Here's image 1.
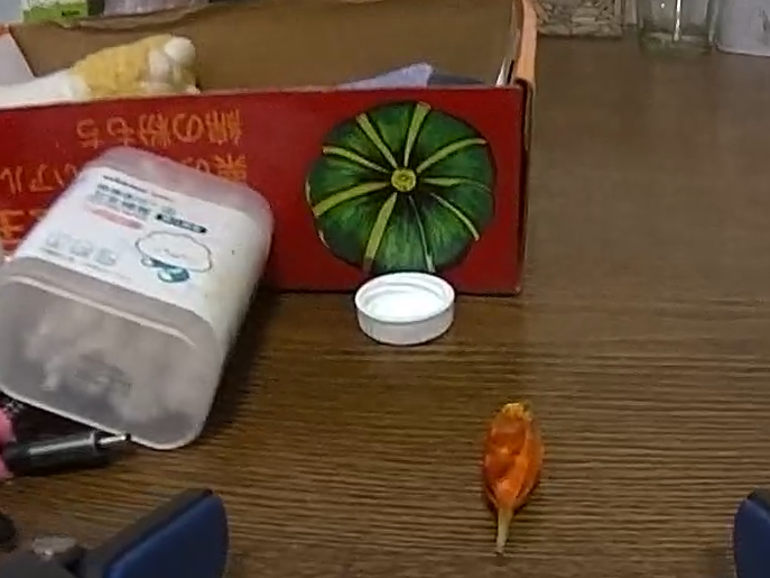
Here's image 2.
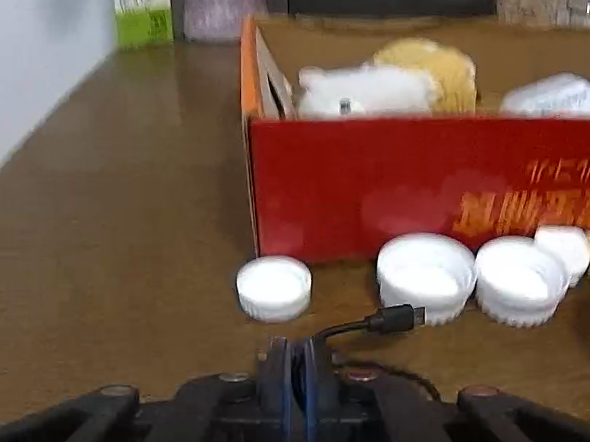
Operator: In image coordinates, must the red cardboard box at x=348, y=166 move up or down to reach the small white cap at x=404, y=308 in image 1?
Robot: down
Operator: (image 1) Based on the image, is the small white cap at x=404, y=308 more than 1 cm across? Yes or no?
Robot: yes
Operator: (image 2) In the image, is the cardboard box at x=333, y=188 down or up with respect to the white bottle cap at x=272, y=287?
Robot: up
